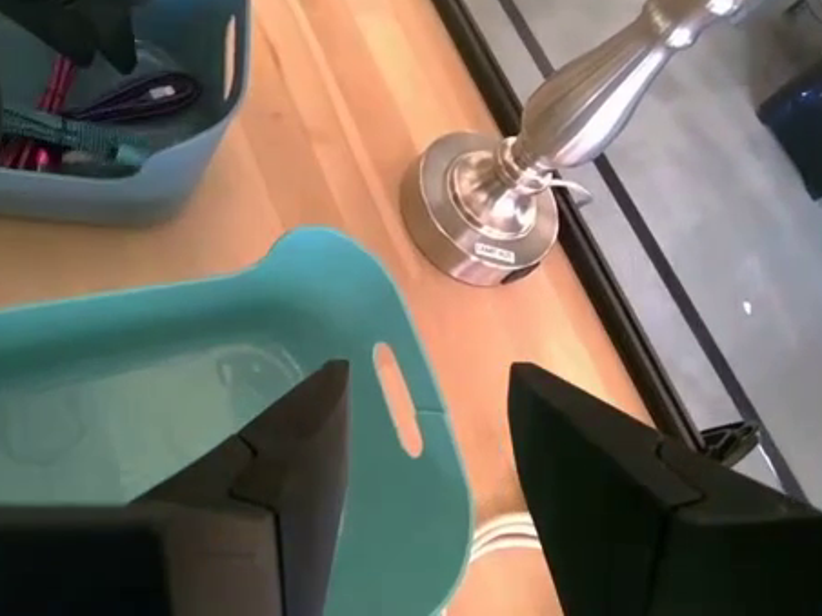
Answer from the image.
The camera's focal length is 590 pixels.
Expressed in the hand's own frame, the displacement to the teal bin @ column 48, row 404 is 0.189 m left, 0.115 m down and 0.177 m forward.
